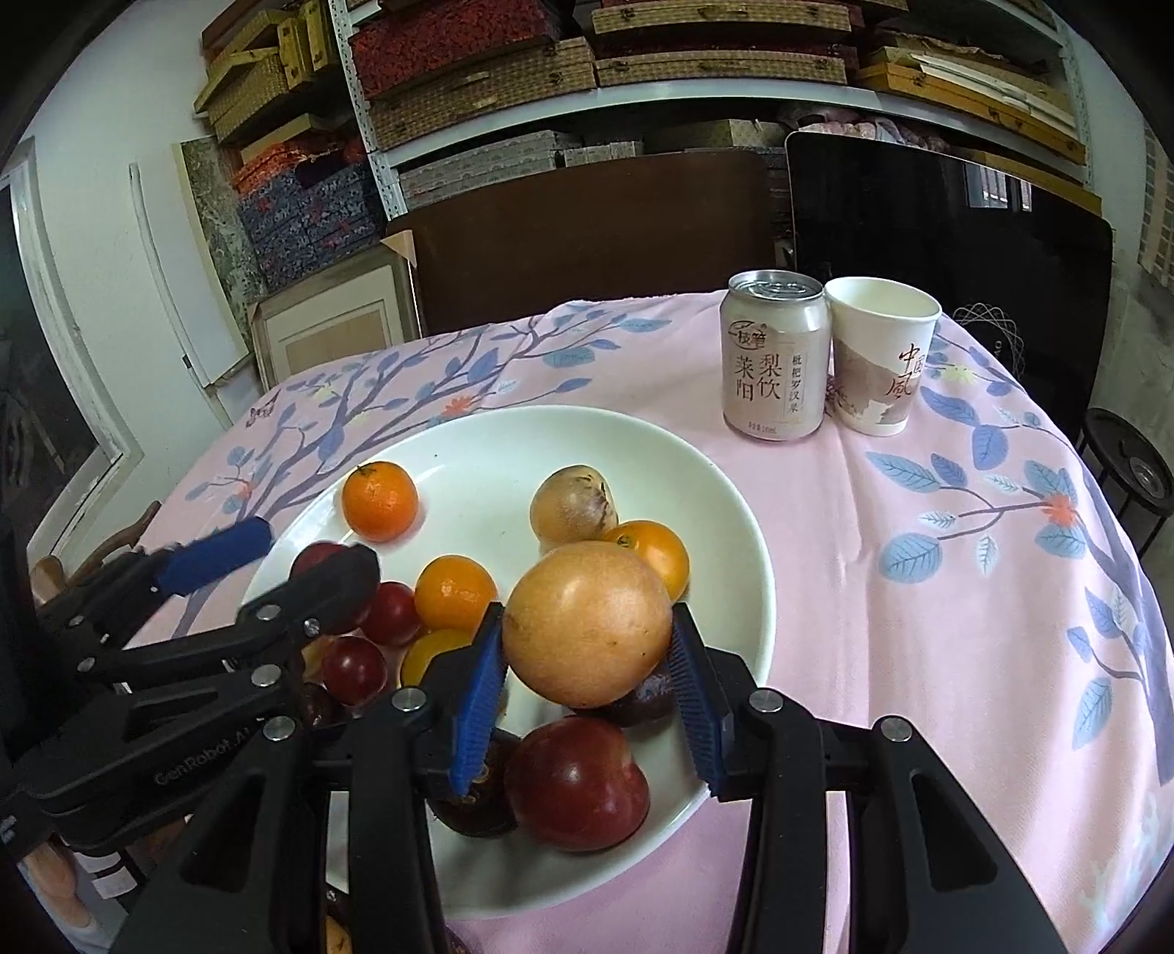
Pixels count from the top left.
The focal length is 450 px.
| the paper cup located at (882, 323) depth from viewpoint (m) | 0.187 |
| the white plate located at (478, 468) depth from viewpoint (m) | 0.264 |
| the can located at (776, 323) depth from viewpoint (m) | 0.204 |
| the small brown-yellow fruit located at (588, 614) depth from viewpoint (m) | 0.102 |
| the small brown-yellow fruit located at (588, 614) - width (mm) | 43 |
